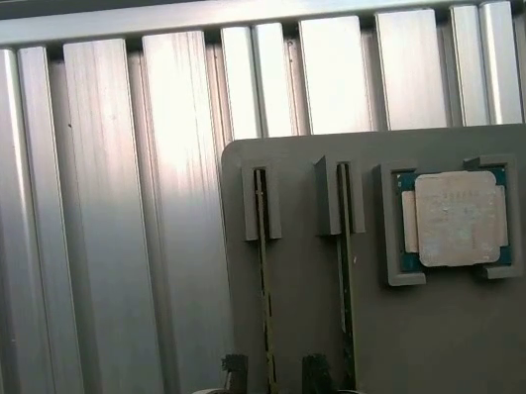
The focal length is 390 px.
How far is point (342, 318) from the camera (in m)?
0.18
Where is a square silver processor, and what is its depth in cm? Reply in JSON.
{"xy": [460, 205], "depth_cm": 17.7}
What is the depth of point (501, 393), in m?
0.19
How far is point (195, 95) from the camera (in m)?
0.20
